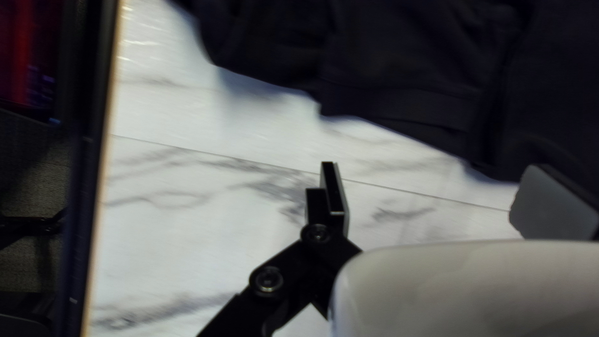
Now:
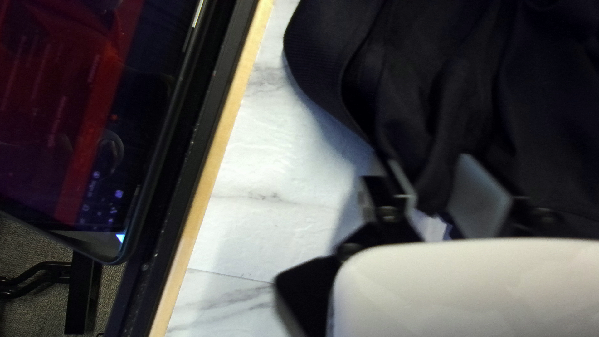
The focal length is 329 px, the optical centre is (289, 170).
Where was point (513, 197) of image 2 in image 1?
on the gripper
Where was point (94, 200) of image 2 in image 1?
[35, 87]
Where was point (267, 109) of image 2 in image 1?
[148, 14]
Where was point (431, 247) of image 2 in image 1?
on the gripper
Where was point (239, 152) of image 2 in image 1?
[133, 48]
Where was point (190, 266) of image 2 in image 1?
[113, 134]
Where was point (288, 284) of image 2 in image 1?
on the gripper
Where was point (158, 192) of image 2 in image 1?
[83, 84]
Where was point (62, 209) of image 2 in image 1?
[18, 96]
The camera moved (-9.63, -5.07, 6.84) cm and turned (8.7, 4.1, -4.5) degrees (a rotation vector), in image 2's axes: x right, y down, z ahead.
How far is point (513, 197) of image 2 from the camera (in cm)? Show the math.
In image 1: it moves with the camera, so can't triangulate
Depth ≈ 11.8 cm
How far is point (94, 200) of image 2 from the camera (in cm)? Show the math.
In image 1: (35, 87)
Lens distortion: small
Corrected for the turn = (35, 87) rotated by (-8.7, -4.1, 4.5) degrees = (10, 114)
Parallax in y = 114 − 200 = -86 px
Pixels from centre = 114 − 170 = -56 px
Depth = (focal length × move down − pixels from centre × move ahead) / parallax = (329 × (-5.07) − (-56) × 6.84) / (-86) = (-1668.03 − (-383.04)) / (-86) = -1284.99 / (-86) = 14.9 cm
